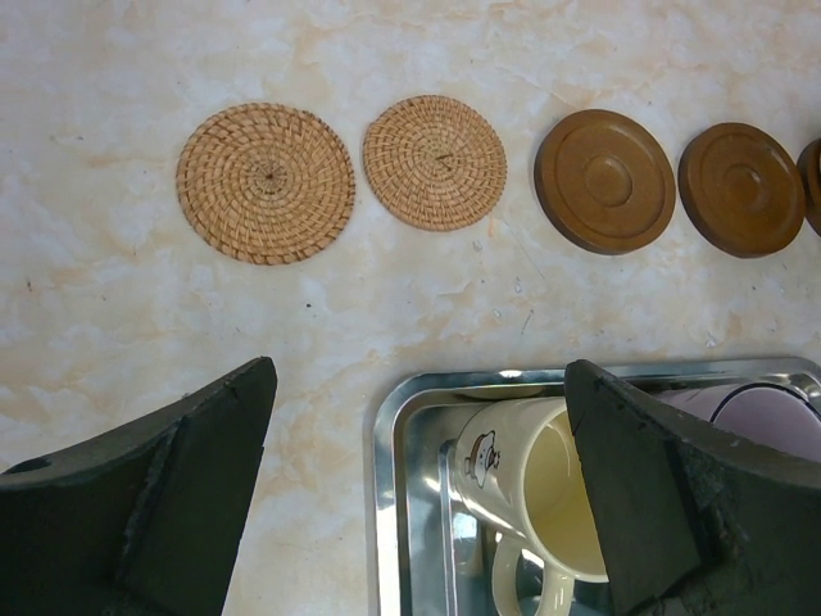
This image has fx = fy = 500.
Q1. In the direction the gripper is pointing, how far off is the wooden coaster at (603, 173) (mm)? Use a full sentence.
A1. The remaining forward travel before the fingers are even with the wooden coaster at (603, 173) is 229 mm.

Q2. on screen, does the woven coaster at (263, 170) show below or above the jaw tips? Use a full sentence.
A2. In the camera image, the woven coaster at (263, 170) is above the jaw tips.

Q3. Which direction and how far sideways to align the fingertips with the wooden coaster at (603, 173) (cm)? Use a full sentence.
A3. In the left-right direction, the wooden coaster at (603, 173) is displaced from the claw by 13.2 cm to the right.

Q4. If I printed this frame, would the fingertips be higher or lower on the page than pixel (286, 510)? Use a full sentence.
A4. In the frame, the fingertips appear higher than pixel (286, 510).

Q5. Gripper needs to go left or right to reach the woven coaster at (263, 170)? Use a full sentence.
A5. Relative to my fingers, the woven coaster at (263, 170) is on my left.

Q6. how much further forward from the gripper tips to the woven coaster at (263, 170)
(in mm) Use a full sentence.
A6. Along where the gripper points, the separation between its tips and the woven coaster at (263, 170) is 184 mm.

